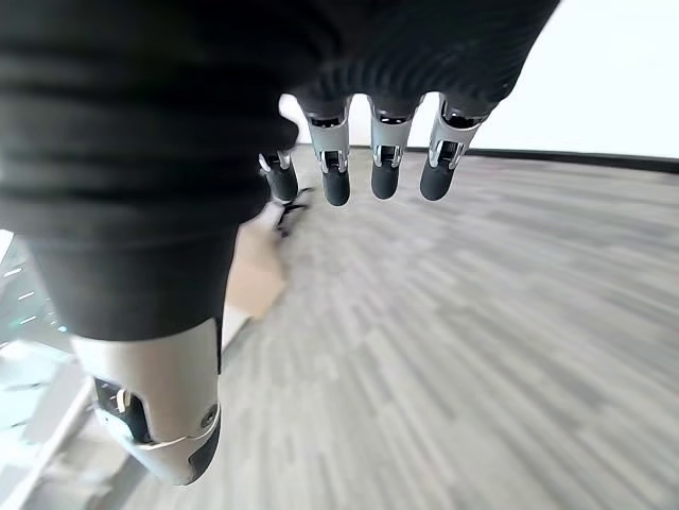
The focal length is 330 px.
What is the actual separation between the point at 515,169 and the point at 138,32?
1.198m

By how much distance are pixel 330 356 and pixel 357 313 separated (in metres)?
0.189

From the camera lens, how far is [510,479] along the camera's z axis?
2.109 ft

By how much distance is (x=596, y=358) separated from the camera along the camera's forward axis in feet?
2.089

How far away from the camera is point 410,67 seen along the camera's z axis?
0.216 ft

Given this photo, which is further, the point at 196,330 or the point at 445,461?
the point at 445,461

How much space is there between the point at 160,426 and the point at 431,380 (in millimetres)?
906

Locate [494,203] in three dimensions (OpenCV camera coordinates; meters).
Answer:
(0.527, -0.201, 1.021)

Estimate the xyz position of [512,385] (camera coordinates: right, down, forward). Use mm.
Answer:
(416, 252, 728)

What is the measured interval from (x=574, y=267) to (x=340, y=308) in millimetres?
810

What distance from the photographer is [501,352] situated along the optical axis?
78.2 cm

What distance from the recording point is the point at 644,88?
0.669 meters

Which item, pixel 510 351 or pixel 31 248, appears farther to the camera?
pixel 510 351

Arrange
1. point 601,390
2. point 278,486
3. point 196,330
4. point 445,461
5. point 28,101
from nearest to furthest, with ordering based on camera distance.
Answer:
point 28,101 < point 196,330 < point 601,390 < point 445,461 < point 278,486

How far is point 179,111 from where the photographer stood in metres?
0.046

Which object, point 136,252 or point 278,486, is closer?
point 136,252

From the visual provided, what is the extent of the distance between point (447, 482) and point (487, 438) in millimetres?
134

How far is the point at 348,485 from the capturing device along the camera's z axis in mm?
916

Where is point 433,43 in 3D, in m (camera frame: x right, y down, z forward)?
(0.020, -0.040, 0.059)

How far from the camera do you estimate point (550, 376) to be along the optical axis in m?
0.682

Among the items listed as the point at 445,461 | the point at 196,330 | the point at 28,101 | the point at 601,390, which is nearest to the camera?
the point at 28,101

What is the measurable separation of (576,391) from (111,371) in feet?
2.651

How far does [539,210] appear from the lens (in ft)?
2.933
